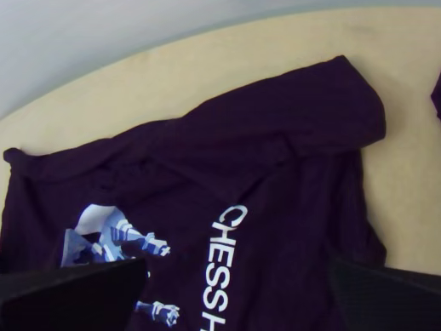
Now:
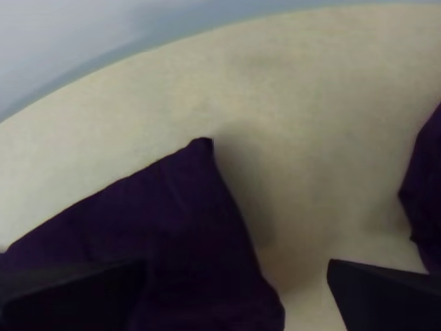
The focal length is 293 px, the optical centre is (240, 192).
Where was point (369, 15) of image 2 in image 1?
[421, 13]
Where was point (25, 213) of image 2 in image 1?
[198, 94]
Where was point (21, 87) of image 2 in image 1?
[185, 24]
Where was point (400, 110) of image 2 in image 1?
[433, 61]
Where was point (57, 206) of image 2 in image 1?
[231, 89]
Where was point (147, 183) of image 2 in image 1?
[308, 70]
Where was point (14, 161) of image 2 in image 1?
[188, 65]
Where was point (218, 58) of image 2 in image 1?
[338, 25]
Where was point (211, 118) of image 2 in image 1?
[336, 52]
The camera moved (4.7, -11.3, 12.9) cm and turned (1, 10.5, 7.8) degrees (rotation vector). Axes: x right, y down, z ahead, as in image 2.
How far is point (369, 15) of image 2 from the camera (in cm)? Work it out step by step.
In image 1: (421, 13)
Lens distortion: too large to triangulate
Estimated depth ≈ 16.1 cm
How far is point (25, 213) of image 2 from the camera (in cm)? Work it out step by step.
In image 1: (198, 94)
Lens distortion: too large to triangulate
Estimated depth ≈ 18.5 cm
